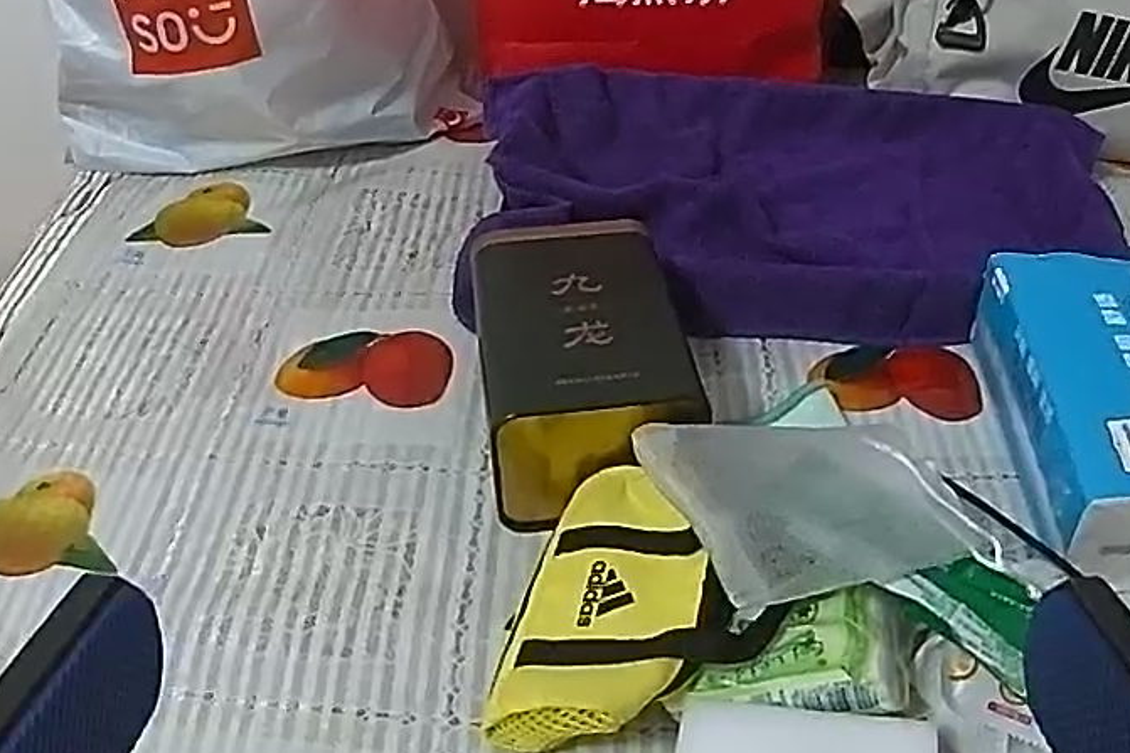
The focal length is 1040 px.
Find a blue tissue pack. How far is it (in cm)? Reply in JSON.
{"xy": [1108, 403], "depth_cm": 36.7}
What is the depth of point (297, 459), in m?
0.429
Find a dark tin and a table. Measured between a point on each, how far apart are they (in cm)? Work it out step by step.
Dark tin: pixel (583, 331), depth ≈ 39.8 cm
Table: pixel (307, 600), depth ≈ 36.6 cm
Gap across the image ≈ 14.4 cm
Depth gap = 39.8 - 36.6 = 3.2 cm
Total distance = √(gap across the image² + depth gap²) = √(14.4² + 3.2²) = 14.8 cm
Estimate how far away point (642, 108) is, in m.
0.642
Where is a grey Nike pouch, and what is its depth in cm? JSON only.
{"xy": [1085, 32], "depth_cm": 60.6}
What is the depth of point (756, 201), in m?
0.545
